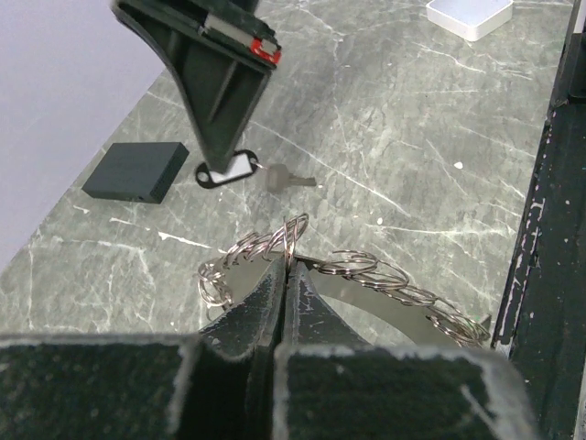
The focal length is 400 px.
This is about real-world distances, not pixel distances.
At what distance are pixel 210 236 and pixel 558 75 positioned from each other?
0.457 metres

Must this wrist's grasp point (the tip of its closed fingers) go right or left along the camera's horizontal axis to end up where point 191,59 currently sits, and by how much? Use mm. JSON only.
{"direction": "left", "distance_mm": 63}

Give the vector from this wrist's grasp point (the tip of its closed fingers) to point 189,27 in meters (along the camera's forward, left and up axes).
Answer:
(0.089, 0.061, 0.134)

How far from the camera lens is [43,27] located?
0.643 meters

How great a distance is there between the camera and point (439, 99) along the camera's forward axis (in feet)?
1.607

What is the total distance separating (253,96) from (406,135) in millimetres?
266

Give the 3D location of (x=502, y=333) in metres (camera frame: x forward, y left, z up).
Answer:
(0.321, -0.174, -0.094)

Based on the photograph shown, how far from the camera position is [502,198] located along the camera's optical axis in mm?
387

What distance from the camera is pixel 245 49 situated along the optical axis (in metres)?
0.246

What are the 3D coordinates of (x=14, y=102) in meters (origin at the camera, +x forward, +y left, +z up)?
(0.629, 0.436, 0.184)

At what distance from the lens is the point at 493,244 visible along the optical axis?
365 millimetres

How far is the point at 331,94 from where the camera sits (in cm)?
57.4

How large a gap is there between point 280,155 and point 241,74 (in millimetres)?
280

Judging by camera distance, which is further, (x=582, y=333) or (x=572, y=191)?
(x=572, y=191)

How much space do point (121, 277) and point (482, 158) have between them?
0.471 meters

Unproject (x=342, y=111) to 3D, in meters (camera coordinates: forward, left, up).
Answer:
(0.547, -0.070, 0.150)

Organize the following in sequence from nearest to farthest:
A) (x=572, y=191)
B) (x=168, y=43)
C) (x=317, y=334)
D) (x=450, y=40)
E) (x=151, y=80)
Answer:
(x=317, y=334) → (x=168, y=43) → (x=572, y=191) → (x=450, y=40) → (x=151, y=80)

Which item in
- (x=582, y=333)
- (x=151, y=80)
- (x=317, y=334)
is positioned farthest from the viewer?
(x=151, y=80)

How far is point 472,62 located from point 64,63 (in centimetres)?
64.6

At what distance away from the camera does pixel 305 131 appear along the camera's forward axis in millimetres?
552

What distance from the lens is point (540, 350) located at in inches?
11.90

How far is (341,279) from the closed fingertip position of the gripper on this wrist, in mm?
23

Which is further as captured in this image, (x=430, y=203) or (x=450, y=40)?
(x=450, y=40)

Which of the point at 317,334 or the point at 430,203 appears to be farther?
the point at 430,203

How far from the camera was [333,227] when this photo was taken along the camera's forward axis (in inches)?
17.53

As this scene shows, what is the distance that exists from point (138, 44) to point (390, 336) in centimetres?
73.0

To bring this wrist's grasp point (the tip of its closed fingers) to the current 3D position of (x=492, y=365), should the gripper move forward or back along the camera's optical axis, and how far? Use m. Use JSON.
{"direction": "back", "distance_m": 0.117}
